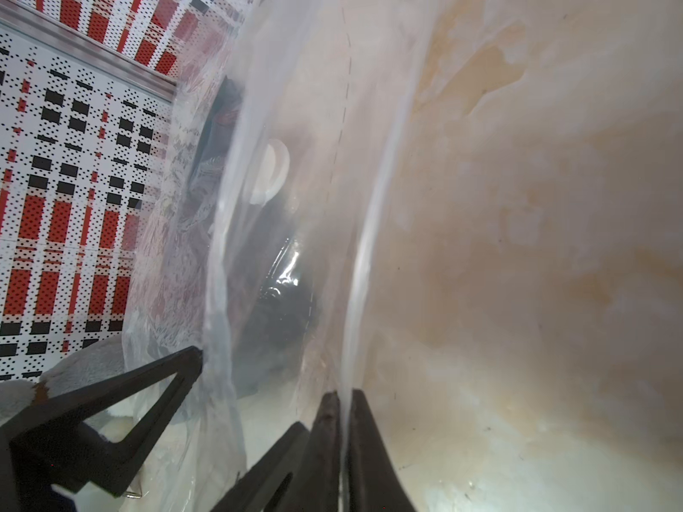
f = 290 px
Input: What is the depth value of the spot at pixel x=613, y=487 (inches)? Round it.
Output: Looks like 4 inches.
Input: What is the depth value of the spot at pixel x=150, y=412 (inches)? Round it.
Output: Looks like 7 inches.
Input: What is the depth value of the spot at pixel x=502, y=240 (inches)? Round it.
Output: Looks like 5 inches.
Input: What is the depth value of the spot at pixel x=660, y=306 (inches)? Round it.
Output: Looks like 4 inches.
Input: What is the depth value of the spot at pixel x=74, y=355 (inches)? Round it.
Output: Looks like 16 inches.
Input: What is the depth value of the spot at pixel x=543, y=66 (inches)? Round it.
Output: Looks like 5 inches.
